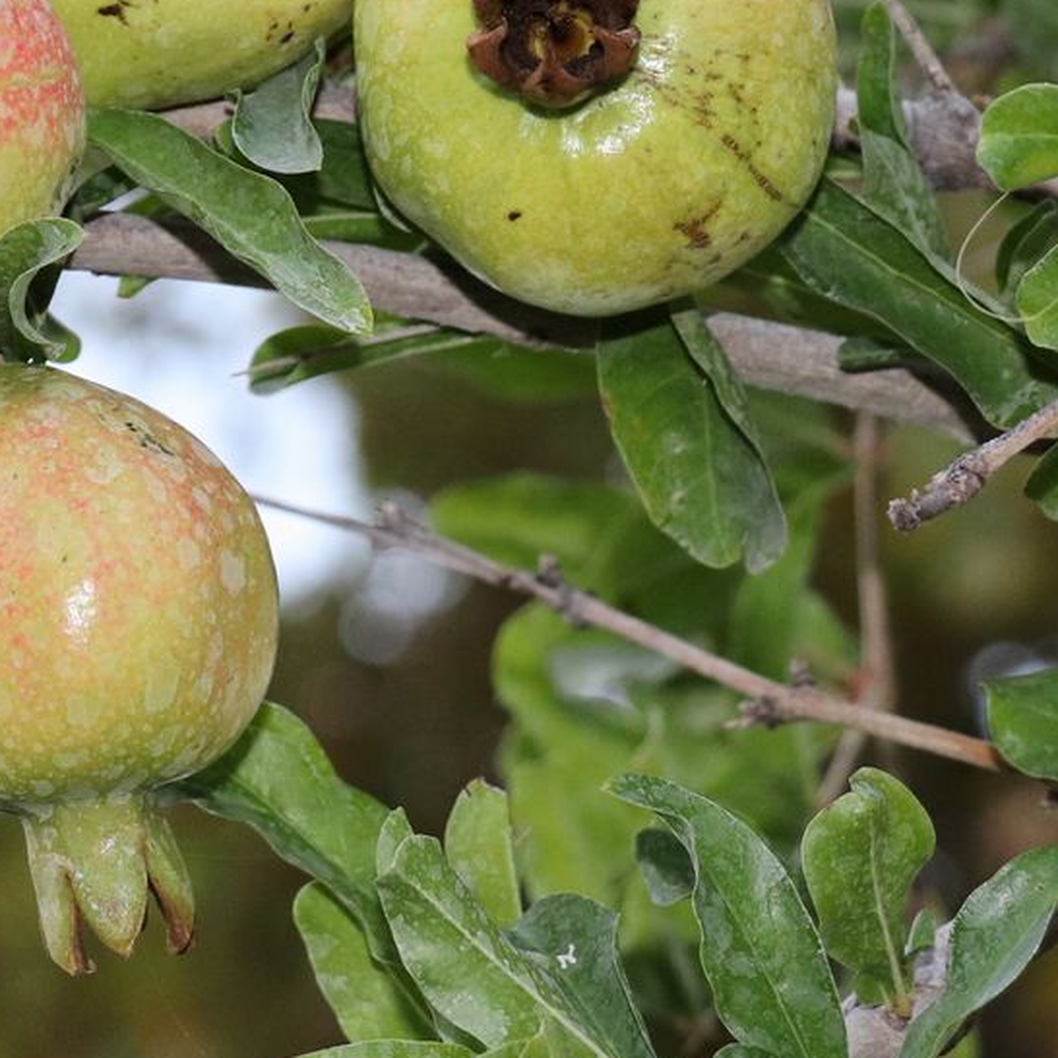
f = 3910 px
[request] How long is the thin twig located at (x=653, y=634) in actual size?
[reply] Around 130 millimeters long.
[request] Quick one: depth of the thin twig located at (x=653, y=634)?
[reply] Maybe 625 millimeters.
